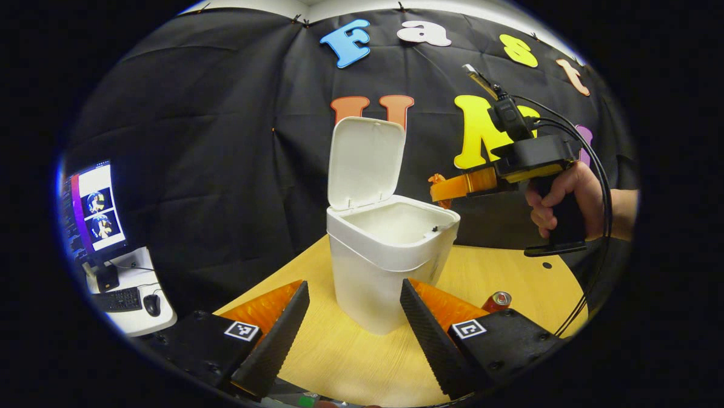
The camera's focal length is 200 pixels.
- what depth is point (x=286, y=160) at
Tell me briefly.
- The z-distance from the camera to point (x=286, y=160) is 74.1 cm.
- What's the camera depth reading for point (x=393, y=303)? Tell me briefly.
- In camera coordinates, point (x=393, y=303) has a depth of 26.0 cm.
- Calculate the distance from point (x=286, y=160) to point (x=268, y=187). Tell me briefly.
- Point (x=286, y=160) and point (x=268, y=187) sit about 14.9 cm from each other.
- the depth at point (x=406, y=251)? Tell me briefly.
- In camera coordinates, point (x=406, y=251) has a depth of 21.4 cm.
